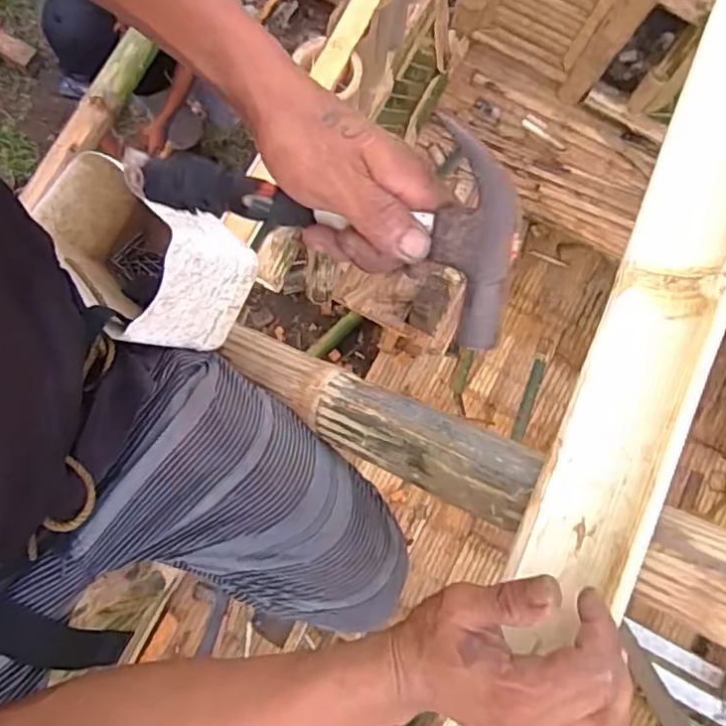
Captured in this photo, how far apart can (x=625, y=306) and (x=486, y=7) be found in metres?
2.029

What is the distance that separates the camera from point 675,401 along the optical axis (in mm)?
409

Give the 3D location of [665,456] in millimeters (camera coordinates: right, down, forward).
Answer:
(185, 57, 398)

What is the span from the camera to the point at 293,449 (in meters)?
0.544

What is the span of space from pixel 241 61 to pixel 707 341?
33.3 centimetres

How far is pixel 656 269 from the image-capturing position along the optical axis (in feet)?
1.475

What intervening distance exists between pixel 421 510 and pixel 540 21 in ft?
5.742

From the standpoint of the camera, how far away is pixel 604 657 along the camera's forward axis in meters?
0.324

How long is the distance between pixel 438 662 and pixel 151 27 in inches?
14.52

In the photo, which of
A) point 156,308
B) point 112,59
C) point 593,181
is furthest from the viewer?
point 593,181

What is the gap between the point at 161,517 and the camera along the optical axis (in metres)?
0.504

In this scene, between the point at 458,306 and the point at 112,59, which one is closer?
the point at 112,59

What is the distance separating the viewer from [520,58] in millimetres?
2227

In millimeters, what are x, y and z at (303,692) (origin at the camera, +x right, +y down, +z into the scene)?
(-34, 185, 356)

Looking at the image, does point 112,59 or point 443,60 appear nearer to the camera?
point 112,59

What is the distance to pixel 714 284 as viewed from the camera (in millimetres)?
422

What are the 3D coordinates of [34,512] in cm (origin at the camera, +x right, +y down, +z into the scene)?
(-22.7, 10.3, 42.1)

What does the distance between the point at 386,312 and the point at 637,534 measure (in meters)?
1.826

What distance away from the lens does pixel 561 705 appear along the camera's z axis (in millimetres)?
325

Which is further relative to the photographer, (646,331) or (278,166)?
(646,331)

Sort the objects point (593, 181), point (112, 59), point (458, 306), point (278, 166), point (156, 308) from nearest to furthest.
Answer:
point (278, 166)
point (156, 308)
point (112, 59)
point (458, 306)
point (593, 181)

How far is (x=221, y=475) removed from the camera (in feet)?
1.697

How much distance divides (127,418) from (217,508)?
10.4 cm
